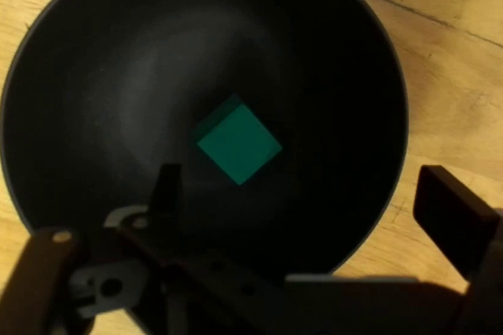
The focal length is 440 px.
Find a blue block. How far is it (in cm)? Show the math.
Pixel: (240, 145)
Endpoints: (211, 113), (260, 169)
Apparent size = sqrt((260 - 211)^2 + (169 - 113)^2) = 74 px
Actual size ≈ 3.9 cm
Distance from the camera = focal length * actual size / apparent size = 440 * 3.9 / 74 = 23.2 cm
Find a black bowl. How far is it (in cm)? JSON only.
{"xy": [72, 71], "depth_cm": 20.5}
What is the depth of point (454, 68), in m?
0.254
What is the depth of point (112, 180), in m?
0.237
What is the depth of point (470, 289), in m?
0.084
